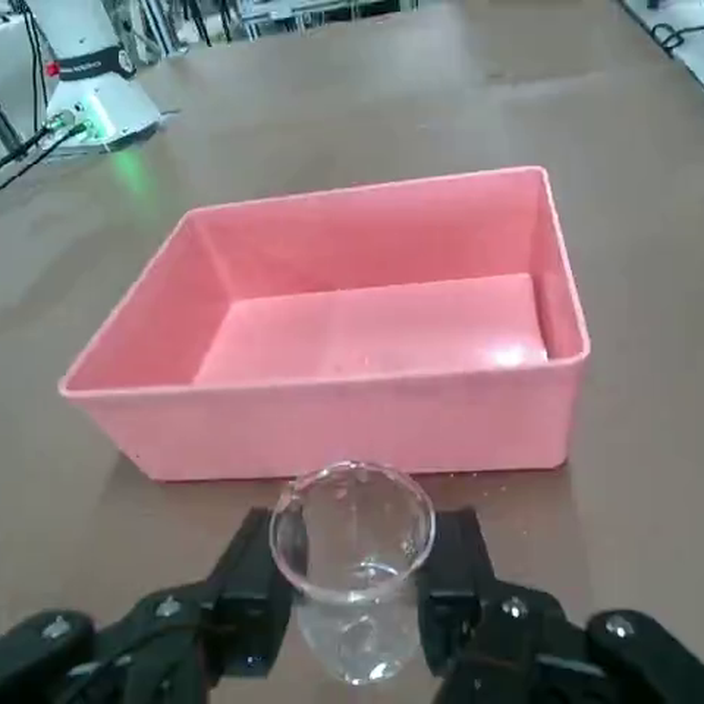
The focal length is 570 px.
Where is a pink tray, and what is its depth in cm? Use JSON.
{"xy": [365, 417], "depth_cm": 33.7}
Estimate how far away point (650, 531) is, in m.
0.326
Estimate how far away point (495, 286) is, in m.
0.521
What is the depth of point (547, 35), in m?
1.131
